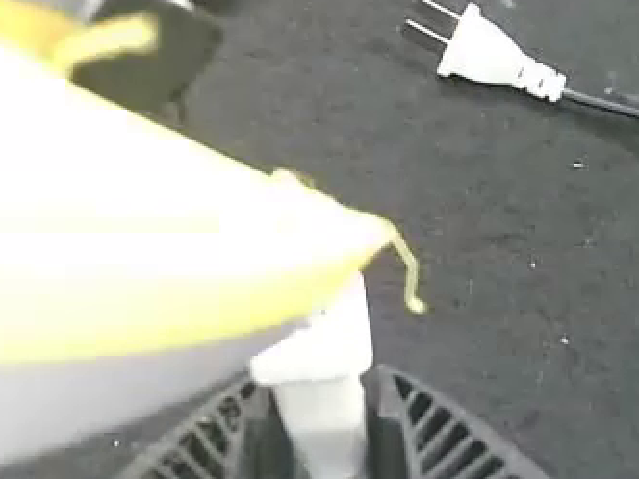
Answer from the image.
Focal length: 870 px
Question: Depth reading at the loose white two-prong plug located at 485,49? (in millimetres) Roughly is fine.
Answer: The depth of the loose white two-prong plug located at 485,49 is 271 mm.

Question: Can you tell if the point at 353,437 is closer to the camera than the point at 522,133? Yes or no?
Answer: Yes

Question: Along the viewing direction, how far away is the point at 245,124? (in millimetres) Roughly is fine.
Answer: Along the camera's viewing axis, the point at 245,124 is 251 mm out.

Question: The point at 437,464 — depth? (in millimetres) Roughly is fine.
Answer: The camera is separated from the point at 437,464 by 107 mm.

